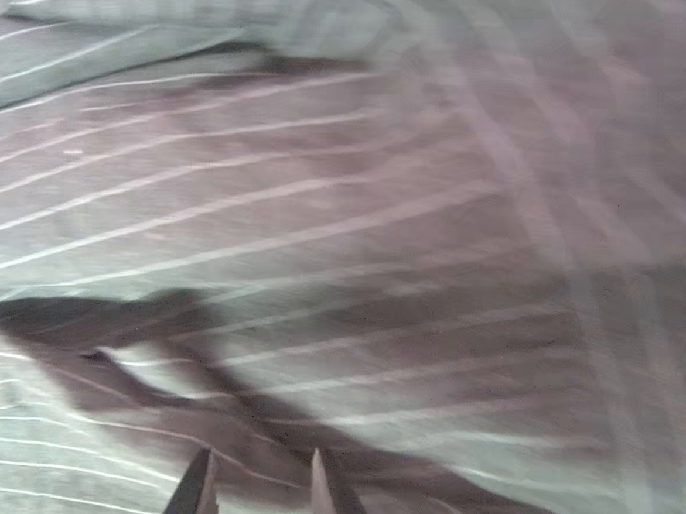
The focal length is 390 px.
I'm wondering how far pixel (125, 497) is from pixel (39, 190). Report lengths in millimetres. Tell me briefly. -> From pixel (39, 190) to pixel (125, 497) it is 102 millimeters.
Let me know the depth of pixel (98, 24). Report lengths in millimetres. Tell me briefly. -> In camera coordinates, pixel (98, 24) has a depth of 102 millimeters.
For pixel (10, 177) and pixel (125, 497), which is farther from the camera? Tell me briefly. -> Of pixel (10, 177) and pixel (125, 497), the camera is farther from pixel (125, 497).
